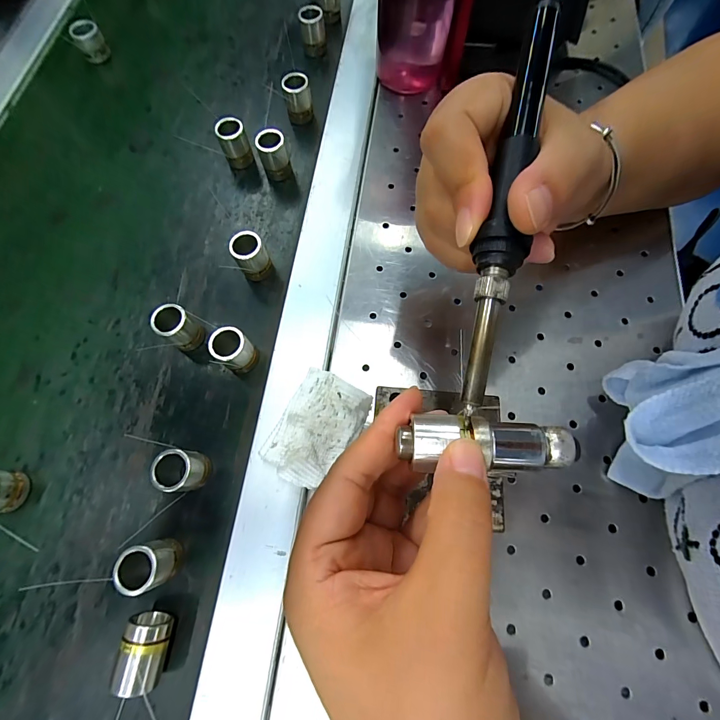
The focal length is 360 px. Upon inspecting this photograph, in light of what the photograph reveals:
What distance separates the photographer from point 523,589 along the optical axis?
0.206 m

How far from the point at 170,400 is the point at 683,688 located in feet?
1.109

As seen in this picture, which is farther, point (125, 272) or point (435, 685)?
point (125, 272)

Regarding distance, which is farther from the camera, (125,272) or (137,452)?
(125,272)

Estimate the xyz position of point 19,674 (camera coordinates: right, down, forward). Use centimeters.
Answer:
(-19.0, 17.5, 20.2)

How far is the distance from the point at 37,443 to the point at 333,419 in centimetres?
20.0

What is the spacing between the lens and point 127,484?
0.233 m

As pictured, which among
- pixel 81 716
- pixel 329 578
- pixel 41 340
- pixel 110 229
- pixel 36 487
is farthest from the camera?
pixel 110 229

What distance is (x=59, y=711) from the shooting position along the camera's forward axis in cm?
19.5

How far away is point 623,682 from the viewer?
0.191 m

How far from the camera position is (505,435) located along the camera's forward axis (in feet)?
0.462

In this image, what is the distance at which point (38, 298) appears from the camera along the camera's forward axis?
277 millimetres

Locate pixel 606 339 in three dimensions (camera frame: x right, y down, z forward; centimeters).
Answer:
(17.3, -1.4, 25.4)

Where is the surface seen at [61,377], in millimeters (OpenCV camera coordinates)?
(-212, 12, 257)

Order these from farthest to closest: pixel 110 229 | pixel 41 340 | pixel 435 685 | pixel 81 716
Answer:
pixel 110 229, pixel 41 340, pixel 81 716, pixel 435 685

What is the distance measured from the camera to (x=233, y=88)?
34.8 centimetres

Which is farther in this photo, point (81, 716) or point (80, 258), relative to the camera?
point (80, 258)

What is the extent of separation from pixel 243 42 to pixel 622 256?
424mm

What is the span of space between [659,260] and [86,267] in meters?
0.441

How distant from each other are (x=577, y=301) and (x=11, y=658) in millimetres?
417

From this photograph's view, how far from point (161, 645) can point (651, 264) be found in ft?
1.312

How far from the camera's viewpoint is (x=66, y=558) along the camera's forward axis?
0.220 m

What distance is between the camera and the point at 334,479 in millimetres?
140
